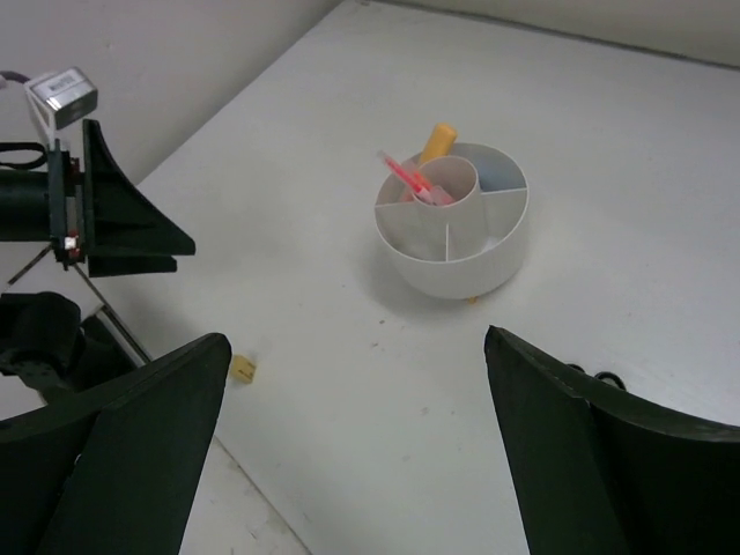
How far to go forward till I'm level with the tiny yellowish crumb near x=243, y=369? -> Roughly 16.0 cm.
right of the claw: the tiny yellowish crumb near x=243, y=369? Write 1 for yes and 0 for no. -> 0
